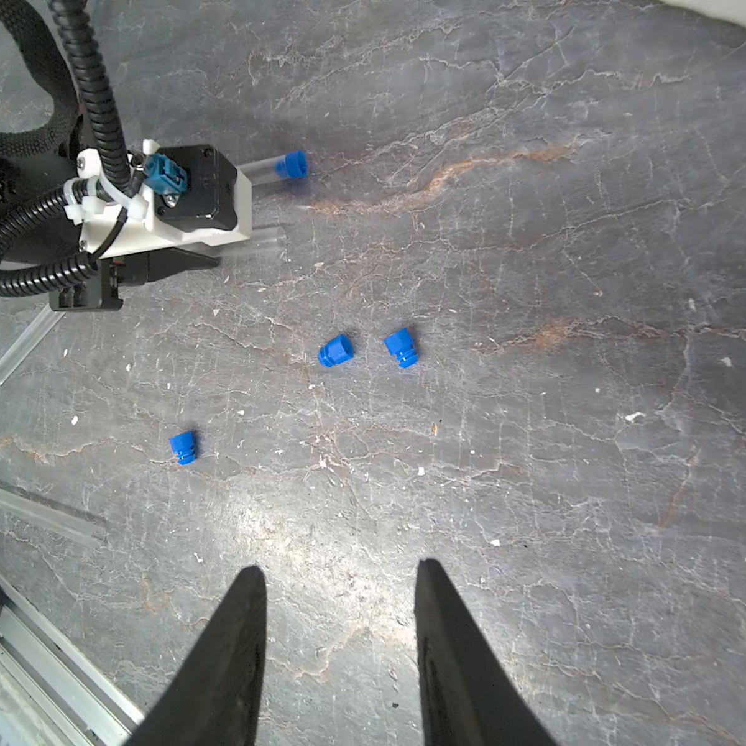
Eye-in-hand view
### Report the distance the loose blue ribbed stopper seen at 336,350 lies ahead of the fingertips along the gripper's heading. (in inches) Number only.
7.1

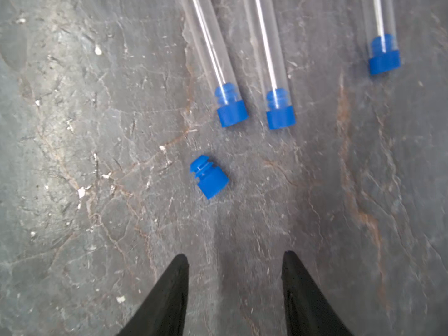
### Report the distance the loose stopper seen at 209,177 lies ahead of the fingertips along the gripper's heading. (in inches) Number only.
1.4

